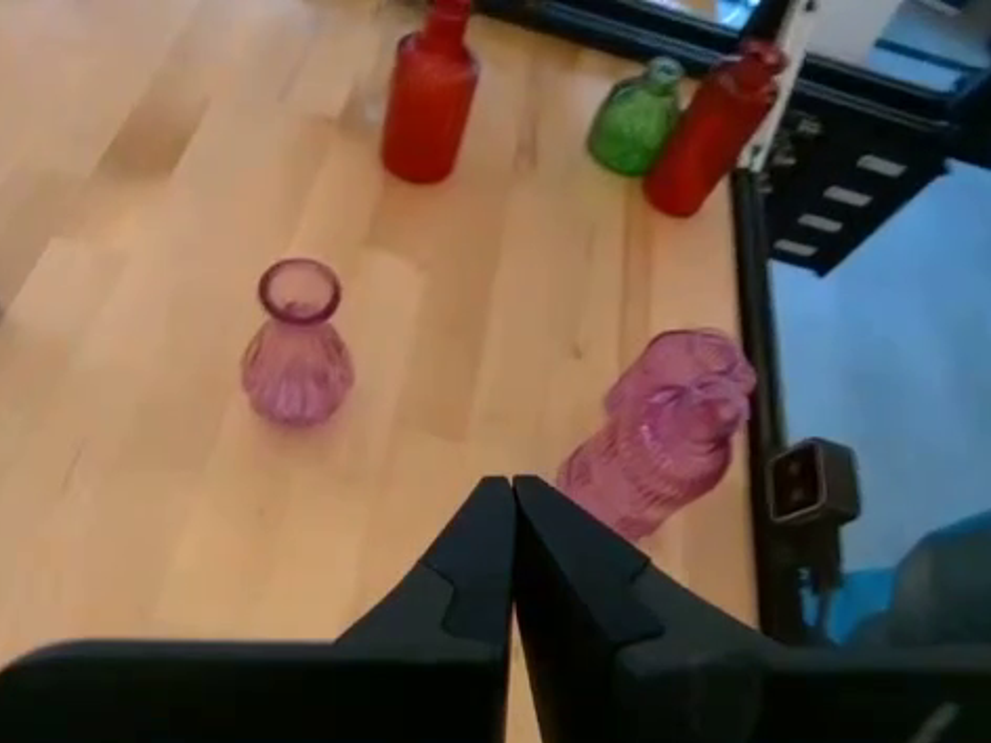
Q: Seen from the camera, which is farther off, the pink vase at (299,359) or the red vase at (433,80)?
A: The red vase.
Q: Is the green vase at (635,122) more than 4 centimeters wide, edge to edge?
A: Yes.
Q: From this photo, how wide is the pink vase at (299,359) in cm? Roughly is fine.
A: 5 centimeters.
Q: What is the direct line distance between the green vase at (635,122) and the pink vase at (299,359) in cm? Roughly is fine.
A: 36 centimeters.
